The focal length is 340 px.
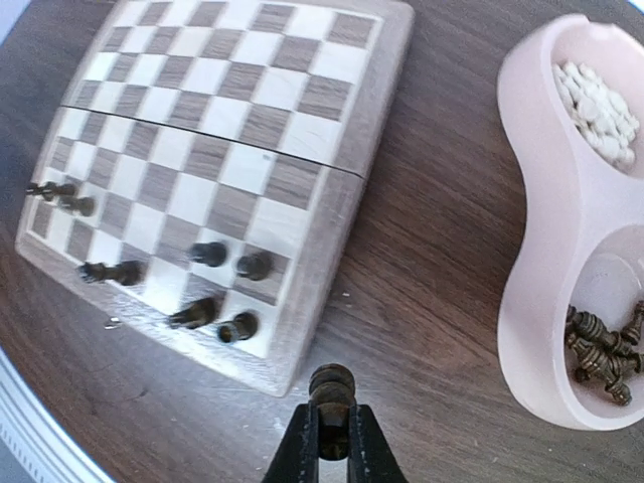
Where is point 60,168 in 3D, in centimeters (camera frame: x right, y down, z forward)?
(-23.1, -6.1, 22.9)

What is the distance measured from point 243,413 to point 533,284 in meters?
0.212

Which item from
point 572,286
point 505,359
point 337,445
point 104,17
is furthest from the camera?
point 104,17

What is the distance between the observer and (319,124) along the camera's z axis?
0.203m

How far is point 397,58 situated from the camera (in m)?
0.203

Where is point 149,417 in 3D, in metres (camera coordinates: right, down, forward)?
(-0.144, 0.144, 0.225)

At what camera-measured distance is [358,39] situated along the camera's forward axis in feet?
0.681

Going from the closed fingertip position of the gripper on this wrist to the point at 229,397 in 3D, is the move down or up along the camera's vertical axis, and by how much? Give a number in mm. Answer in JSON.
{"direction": "down", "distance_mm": 59}

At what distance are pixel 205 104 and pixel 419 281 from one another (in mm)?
187

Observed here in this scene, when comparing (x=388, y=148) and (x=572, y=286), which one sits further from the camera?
(x=388, y=148)

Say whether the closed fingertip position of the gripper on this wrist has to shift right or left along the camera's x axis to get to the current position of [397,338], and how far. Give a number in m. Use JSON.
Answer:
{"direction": "right", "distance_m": 0.044}

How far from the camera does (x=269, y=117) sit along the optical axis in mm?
208

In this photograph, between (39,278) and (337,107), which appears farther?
(39,278)

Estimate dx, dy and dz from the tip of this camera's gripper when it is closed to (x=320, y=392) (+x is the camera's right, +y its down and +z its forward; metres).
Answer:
(-0.004, -0.008, 0.003)

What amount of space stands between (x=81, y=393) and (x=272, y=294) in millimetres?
226

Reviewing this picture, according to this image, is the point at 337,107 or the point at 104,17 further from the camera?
the point at 104,17

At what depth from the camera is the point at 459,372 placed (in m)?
0.203

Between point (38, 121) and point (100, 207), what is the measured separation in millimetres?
196

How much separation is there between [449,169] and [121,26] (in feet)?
1.042

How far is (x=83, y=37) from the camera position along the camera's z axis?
0.914ft

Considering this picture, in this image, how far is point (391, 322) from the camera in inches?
8.35

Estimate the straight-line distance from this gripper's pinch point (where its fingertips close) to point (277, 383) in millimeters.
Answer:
110

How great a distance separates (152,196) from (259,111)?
0.306 feet

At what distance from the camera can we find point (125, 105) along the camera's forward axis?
0.225 metres

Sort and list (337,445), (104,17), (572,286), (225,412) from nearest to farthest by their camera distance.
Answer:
1. (337,445)
2. (572,286)
3. (225,412)
4. (104,17)

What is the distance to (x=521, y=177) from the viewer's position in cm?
21.0

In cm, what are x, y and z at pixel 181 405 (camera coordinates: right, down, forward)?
(-11.1, 12.6, 22.3)
